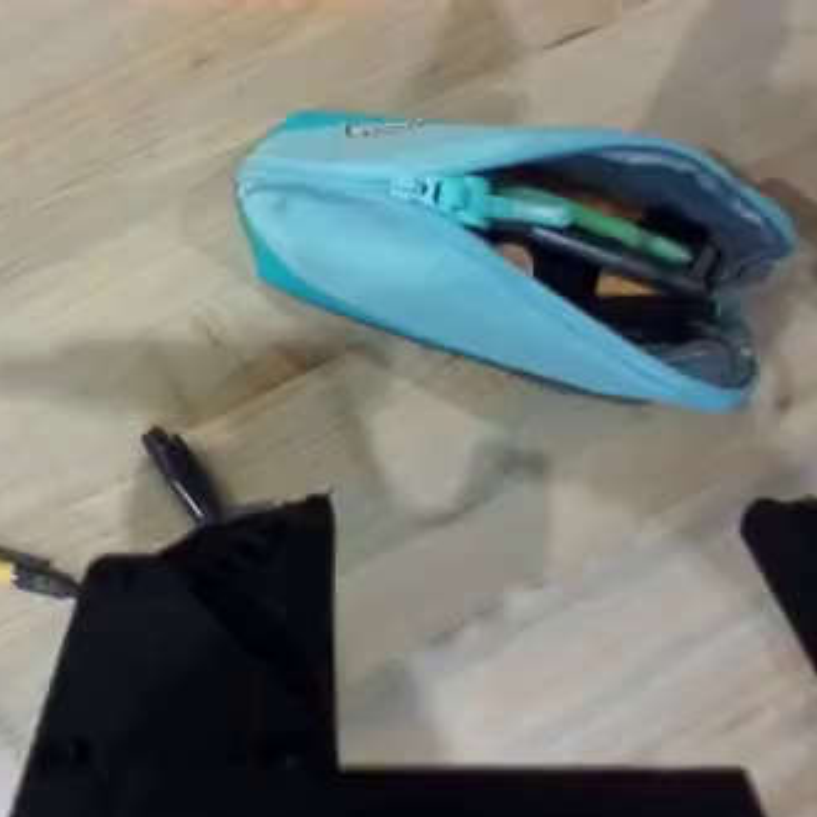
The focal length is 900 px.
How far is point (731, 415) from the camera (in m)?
0.448
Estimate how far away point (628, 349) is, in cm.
33.7
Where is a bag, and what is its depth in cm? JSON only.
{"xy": [371, 196], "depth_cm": 32.9}
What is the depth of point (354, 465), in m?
0.417
